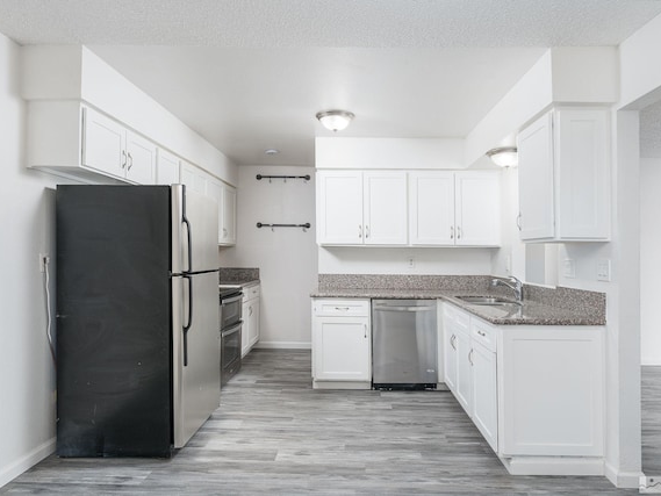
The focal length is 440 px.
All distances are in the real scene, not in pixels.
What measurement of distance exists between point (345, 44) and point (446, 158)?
2320 mm

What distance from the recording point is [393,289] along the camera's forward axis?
4.68m

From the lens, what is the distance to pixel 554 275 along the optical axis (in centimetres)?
324

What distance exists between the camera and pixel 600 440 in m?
2.47

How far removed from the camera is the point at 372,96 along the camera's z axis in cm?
330

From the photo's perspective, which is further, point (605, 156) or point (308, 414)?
point (308, 414)

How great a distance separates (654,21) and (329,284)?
3.42m

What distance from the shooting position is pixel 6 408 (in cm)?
243

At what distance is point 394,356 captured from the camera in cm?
407

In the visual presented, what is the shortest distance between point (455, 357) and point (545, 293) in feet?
2.78

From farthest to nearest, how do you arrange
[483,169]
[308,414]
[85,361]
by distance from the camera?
[483,169]
[308,414]
[85,361]

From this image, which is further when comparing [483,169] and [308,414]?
[483,169]

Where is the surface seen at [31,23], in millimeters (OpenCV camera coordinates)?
(-1535, -1154, 2306)

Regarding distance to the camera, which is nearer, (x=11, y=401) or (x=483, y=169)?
(x=11, y=401)

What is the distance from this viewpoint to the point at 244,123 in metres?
3.98

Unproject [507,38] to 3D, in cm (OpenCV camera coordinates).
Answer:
(94, -111, 234)

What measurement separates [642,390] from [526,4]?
3.62 metres

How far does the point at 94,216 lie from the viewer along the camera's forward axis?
270cm

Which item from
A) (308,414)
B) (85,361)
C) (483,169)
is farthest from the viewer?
(483,169)

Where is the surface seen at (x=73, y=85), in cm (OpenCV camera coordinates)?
(-147, -93, 256)

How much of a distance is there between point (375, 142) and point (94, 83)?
8.46ft

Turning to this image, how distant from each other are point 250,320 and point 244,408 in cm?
178

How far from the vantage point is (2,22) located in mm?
2299
